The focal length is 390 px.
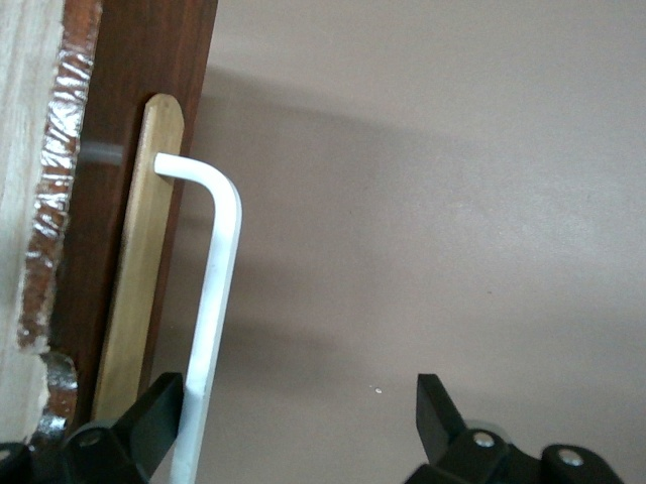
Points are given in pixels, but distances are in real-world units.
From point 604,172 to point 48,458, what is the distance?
33.8 centimetres

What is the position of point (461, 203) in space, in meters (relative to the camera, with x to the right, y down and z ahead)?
(0.097, -0.031, 0.279)

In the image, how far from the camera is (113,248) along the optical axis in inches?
5.06

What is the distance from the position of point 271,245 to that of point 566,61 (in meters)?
0.248

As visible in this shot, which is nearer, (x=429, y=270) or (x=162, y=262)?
(x=162, y=262)

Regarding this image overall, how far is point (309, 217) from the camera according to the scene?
0.934 ft

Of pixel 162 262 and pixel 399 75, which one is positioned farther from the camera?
pixel 399 75

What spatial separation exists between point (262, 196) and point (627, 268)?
265 mm

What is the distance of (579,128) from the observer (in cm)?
27.4

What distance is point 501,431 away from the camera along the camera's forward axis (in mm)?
281

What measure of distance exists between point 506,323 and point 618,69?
0.195 meters

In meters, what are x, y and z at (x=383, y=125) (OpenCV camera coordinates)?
(0.041, -0.087, 0.281)

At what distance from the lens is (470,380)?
0.923ft

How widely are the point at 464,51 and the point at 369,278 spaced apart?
17.6 centimetres

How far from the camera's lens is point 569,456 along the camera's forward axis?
9.6 cm

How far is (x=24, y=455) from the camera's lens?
9.7 cm

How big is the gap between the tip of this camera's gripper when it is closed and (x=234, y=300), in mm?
139

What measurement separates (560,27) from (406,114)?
0.405ft

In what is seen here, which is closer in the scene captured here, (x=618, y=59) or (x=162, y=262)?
(x=162, y=262)

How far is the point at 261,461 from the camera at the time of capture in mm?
290

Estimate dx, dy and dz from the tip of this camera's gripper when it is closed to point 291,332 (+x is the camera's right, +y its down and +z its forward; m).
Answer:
(-0.015, 0.001, 0.123)

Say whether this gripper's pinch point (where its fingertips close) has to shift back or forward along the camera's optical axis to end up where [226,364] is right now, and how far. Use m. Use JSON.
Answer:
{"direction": "forward", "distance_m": 0.125}

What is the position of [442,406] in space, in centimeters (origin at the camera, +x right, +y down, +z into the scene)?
(3.7, 5.1, 12.4)

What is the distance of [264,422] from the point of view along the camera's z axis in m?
0.289

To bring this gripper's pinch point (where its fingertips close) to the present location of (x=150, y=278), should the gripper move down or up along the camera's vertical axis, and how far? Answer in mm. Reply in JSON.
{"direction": "up", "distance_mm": 50}
